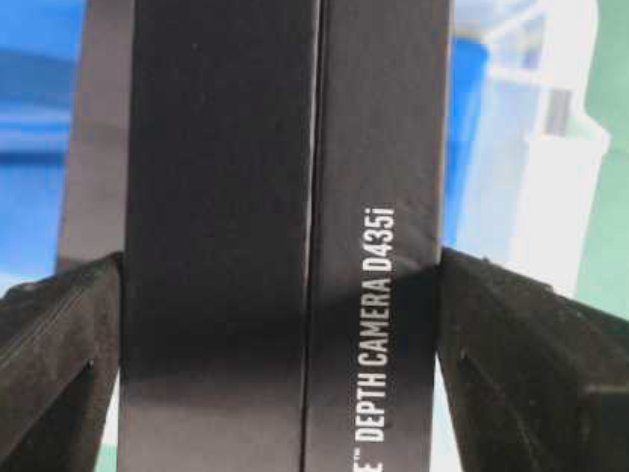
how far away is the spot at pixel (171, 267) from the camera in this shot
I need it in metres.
0.144 metres

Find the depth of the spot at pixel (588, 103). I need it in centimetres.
47.4 centimetres

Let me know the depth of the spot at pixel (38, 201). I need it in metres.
0.463 metres

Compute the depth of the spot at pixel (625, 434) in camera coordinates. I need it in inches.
3.4 inches

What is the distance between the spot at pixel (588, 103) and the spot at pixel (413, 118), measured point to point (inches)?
13.9 inches

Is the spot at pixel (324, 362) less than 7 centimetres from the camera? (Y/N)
N

